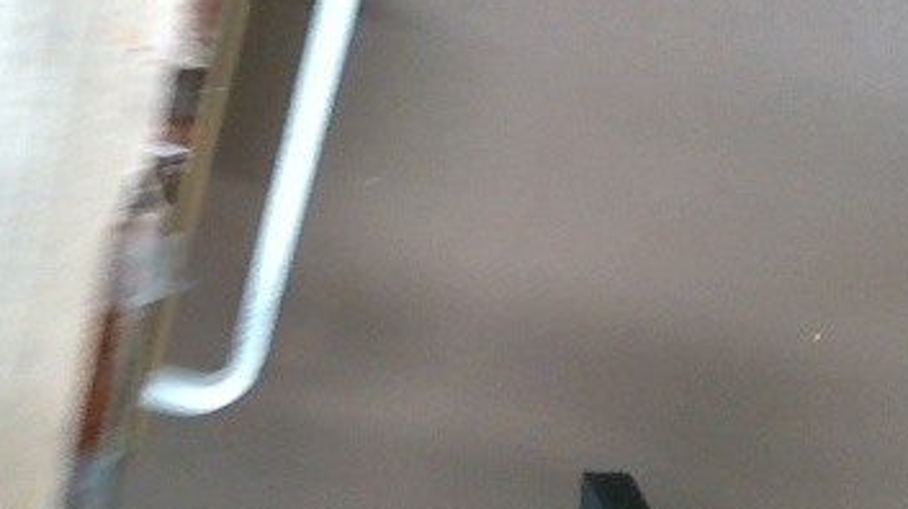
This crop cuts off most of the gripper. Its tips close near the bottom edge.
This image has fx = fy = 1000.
What is the forward (approach-axis) distance from the jaw tips to the handle? (in centimetres) Return JSON. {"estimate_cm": 13.0}
Which way to the handle from the tool tip, left or right? Return JSON. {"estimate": "left"}
